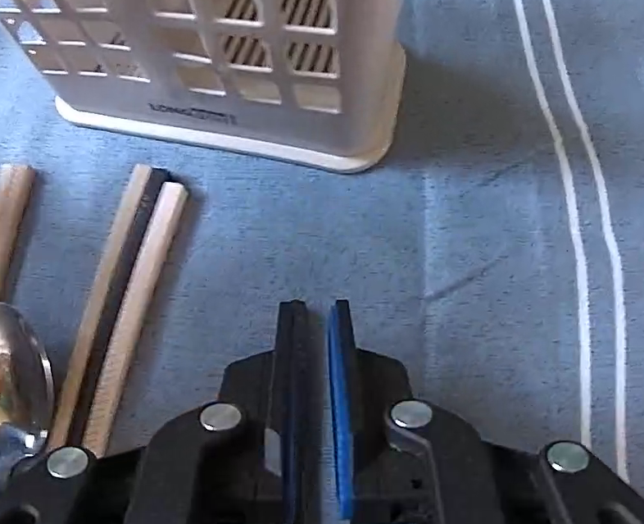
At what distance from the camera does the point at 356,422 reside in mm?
85

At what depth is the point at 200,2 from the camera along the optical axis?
10.7 cm

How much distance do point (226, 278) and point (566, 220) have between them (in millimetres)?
118

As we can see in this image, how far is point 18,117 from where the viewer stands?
0.186 meters

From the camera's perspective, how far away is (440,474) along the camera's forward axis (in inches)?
2.74

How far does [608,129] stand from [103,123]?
0.199 m

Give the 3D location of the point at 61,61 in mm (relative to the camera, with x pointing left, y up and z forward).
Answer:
(90, 66, 147)

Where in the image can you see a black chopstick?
[296,476]

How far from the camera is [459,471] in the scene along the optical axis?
7.0cm

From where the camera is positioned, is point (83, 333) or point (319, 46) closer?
point (319, 46)

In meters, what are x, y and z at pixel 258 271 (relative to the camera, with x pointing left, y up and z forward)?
(0.020, -0.003, 0.163)

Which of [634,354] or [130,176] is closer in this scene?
[634,354]

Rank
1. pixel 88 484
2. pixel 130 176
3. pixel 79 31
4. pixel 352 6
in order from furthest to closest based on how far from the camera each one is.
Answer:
pixel 130 176, pixel 79 31, pixel 352 6, pixel 88 484

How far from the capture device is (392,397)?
0.093m

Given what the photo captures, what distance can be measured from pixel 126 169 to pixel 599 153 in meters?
0.179

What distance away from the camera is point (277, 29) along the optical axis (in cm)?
11.1

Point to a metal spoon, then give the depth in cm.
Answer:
[6, 364], 13.3 cm

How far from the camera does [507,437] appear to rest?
14.3 centimetres

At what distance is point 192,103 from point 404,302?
9.4cm
